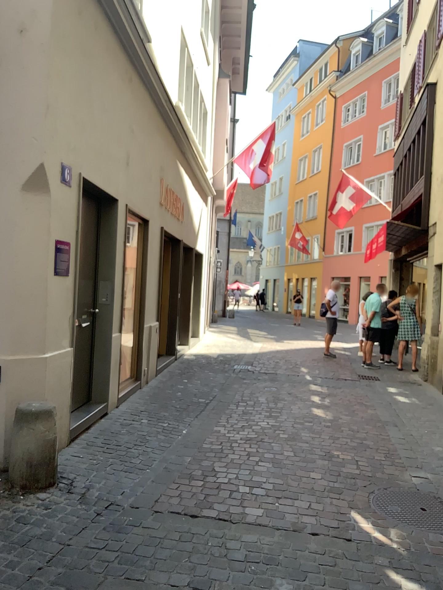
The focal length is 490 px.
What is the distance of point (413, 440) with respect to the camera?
5.00 m

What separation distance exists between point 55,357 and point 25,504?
117cm

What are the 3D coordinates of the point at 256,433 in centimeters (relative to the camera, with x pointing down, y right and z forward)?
(140, 34, 494)

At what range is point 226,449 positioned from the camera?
4402 mm

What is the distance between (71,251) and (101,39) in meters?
2.08

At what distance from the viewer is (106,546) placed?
8.85 feet

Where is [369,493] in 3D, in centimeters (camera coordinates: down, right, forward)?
(147, 108, 364)

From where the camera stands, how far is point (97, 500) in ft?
10.6

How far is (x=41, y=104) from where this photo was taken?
3.60 metres

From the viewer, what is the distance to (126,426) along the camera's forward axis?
16.1 ft

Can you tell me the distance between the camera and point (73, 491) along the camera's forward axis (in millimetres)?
3357

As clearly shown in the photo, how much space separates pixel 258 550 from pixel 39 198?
2818 mm

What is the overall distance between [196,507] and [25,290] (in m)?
1.96

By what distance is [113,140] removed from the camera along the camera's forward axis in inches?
196

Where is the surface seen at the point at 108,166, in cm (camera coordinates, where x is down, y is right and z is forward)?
(-126, -113, 491)

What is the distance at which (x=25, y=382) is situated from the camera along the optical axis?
12.0ft

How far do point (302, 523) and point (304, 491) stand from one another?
509 millimetres

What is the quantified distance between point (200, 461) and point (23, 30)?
355 centimetres
